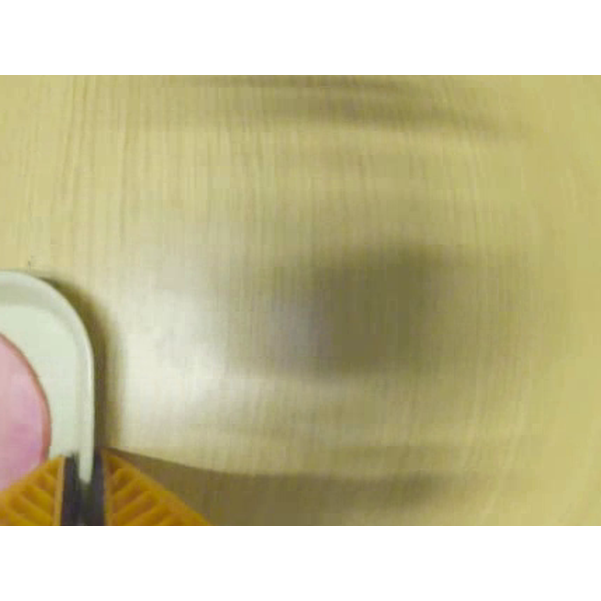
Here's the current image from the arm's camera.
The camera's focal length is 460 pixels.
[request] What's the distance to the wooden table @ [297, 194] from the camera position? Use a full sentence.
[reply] The wooden table @ [297, 194] has a depth from the camera of 15.0 cm.
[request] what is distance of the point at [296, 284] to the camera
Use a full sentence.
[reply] From the lens, the point at [296, 284] is about 14.7 cm away.
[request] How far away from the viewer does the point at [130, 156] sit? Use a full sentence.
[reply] The photo places the point at [130, 156] at a depth of 14.4 cm.
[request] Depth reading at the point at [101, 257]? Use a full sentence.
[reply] The photo places the point at [101, 257] at a depth of 14.0 cm.
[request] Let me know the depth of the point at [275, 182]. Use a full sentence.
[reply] The camera is separated from the point at [275, 182] by 15.0 cm.
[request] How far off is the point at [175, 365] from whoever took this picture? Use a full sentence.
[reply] Along the camera's viewing axis, the point at [175, 365] is 14.0 cm out.
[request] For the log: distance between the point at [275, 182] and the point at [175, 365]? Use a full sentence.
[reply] The direct distance between the point at [275, 182] and the point at [175, 365] works out to 7.6 cm.
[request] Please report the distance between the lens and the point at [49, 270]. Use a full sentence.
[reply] Seen from the camera, the point at [49, 270] lies at a depth of 13.7 cm.
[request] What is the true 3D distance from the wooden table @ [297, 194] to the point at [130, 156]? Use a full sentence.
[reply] The straight-line distance between the wooden table @ [297, 194] and the point at [130, 156] is 6.1 cm.
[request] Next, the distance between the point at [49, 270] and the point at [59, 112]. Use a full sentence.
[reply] Measured point to point, the point at [49, 270] and the point at [59, 112] are 7.3 cm apart.
